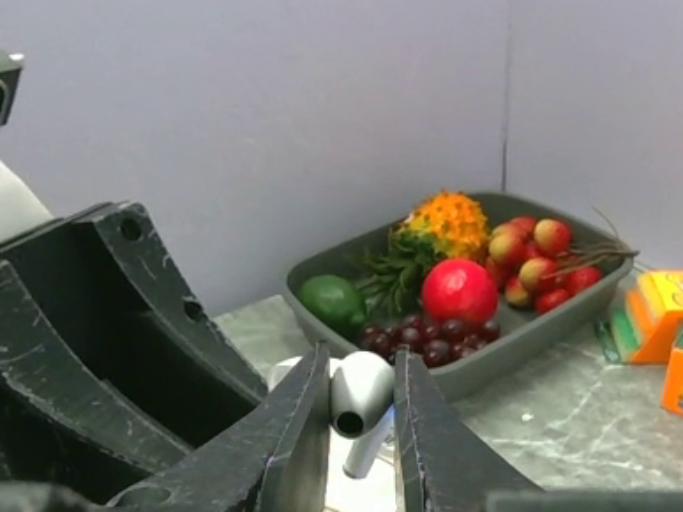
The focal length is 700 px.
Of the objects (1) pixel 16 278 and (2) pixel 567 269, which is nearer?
(1) pixel 16 278

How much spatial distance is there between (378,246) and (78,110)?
35.0 cm

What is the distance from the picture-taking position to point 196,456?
91 millimetres

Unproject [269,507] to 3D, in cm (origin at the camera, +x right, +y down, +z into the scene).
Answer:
(-0.8, 2.8, 7.6)

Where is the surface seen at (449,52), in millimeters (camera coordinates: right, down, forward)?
(135, -254, 870)

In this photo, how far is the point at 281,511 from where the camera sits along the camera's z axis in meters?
0.083

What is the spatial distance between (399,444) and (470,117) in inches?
34.42

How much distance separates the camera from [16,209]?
0.223 metres

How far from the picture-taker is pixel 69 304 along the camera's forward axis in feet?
0.709

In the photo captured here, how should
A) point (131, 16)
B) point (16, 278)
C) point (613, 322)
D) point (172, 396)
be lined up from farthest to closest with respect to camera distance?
point (613, 322) → point (131, 16) → point (172, 396) → point (16, 278)

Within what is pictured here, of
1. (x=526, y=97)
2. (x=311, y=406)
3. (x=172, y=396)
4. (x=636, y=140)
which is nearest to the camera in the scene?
(x=311, y=406)

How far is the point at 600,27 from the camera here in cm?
78.8

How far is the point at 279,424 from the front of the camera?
0.101 metres

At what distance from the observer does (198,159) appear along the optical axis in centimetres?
75.3

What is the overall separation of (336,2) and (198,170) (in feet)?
0.772

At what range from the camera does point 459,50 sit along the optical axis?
87.7 centimetres

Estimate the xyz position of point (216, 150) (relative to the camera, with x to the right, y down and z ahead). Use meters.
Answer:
(-0.133, -0.112, 0.760)

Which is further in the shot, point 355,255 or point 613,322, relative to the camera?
point 355,255

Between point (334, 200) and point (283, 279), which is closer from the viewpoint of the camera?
point (283, 279)

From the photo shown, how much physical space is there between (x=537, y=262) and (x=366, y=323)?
0.195 metres

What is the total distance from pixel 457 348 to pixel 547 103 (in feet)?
1.346

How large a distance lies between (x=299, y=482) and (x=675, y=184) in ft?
2.556

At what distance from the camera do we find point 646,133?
0.779 meters
